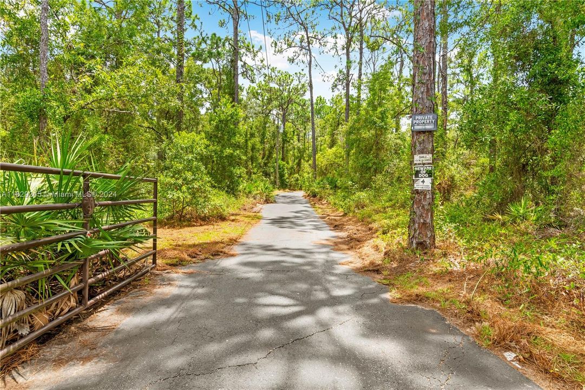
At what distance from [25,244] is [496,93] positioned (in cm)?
841

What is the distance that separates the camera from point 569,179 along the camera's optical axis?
17.5ft

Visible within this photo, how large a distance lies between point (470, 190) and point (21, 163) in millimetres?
10806

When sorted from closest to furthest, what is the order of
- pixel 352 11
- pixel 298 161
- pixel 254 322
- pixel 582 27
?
1. pixel 254 322
2. pixel 582 27
3. pixel 352 11
4. pixel 298 161

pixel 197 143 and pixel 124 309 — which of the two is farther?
pixel 197 143

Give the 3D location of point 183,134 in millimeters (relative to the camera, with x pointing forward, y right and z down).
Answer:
(11141, -4467, -2488)

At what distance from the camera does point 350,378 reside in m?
2.12

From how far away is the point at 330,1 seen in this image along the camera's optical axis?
42.9 ft

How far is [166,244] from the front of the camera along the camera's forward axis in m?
6.53

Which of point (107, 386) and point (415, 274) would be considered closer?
point (107, 386)

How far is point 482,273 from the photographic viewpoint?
12.9 feet

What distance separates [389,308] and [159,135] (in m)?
16.6

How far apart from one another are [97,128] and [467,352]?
14.8 meters

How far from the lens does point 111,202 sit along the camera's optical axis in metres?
3.29

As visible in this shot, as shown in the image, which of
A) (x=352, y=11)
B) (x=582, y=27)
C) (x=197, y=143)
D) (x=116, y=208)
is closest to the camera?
(x=116, y=208)

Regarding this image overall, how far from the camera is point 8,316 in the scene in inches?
82.7

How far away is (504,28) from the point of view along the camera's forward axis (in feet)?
21.4

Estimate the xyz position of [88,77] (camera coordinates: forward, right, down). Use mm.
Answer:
(11734, -8782, -5043)

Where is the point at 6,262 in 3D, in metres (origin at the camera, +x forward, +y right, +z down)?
(2.20, -2.31, 0.54)

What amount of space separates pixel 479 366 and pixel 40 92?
1447cm

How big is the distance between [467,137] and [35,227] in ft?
26.7

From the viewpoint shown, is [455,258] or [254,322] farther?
[455,258]

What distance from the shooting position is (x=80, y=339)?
2580 millimetres
